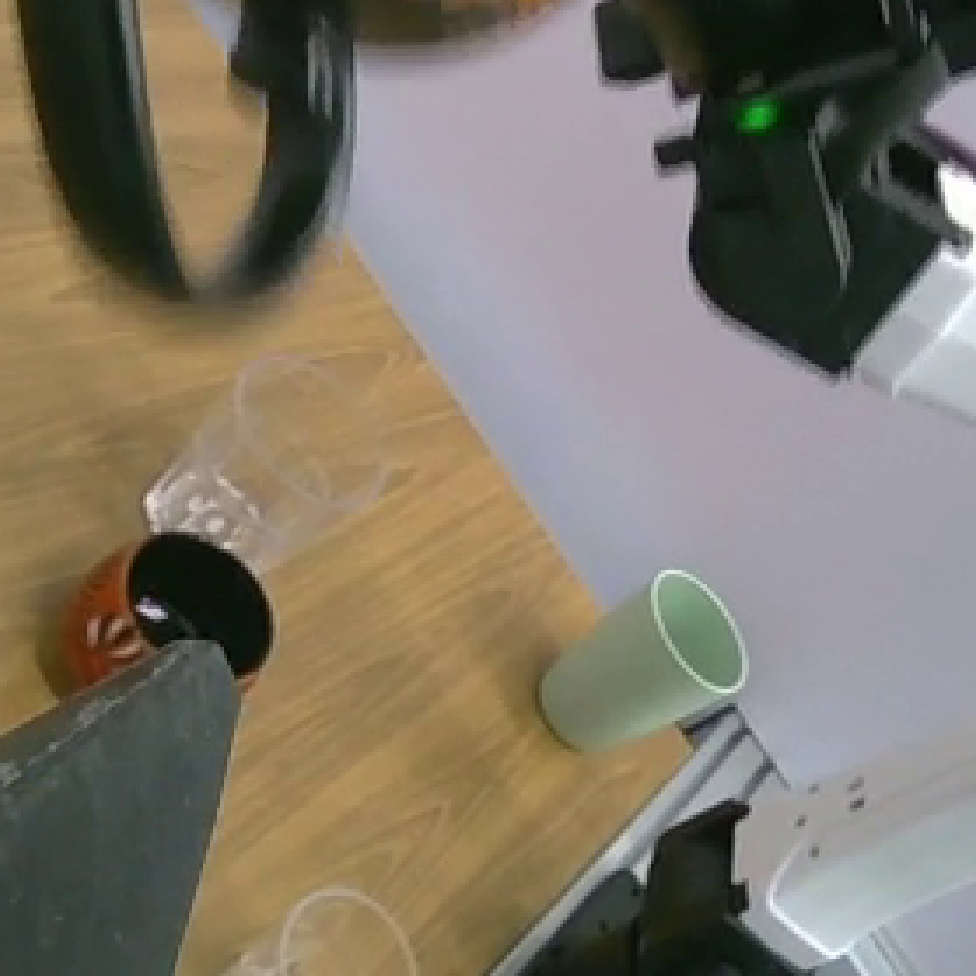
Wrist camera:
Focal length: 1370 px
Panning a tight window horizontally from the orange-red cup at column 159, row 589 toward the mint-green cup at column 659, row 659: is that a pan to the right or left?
right
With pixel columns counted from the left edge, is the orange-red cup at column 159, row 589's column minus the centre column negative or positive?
negative
